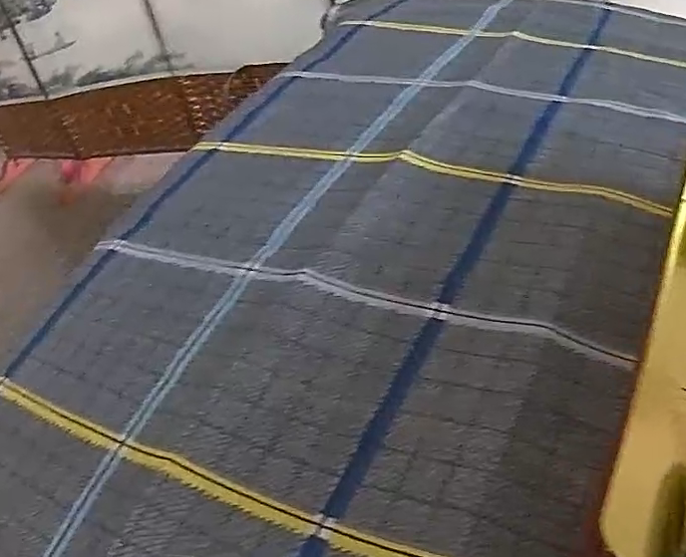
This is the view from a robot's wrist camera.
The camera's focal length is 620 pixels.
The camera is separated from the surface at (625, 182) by 31.6cm.
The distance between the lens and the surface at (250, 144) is 41.7cm.
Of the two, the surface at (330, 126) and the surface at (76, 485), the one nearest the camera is the surface at (76, 485).
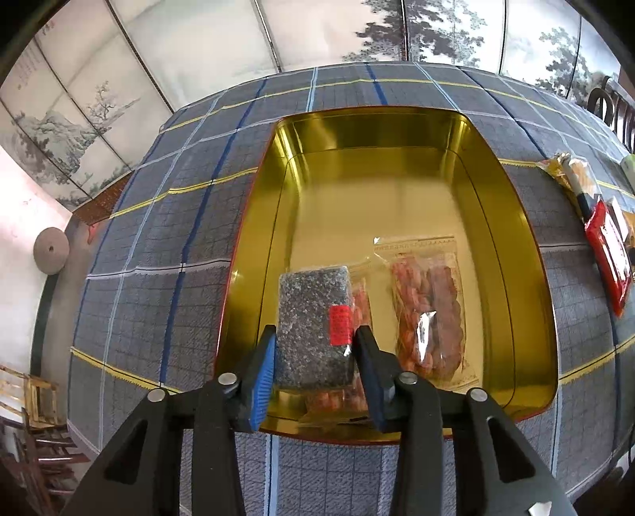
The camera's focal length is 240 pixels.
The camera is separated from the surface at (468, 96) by 25.4cm.
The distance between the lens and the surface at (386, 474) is 10.4cm.
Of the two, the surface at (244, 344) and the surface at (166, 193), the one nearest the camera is the surface at (244, 344).
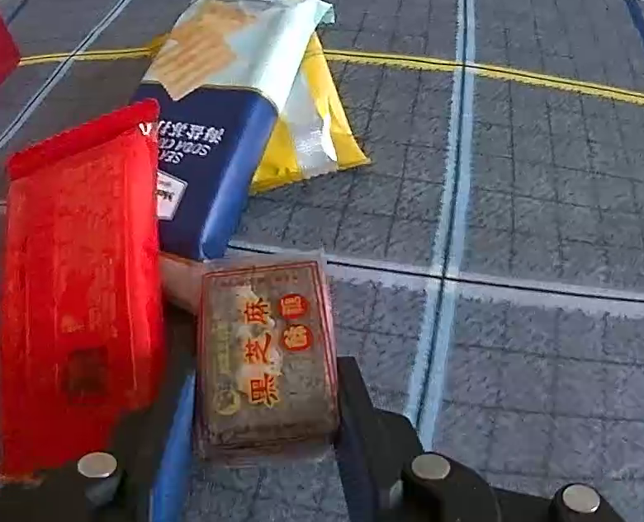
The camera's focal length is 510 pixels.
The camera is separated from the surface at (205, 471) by 12.1cm.
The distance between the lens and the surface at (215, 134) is 15.1cm.
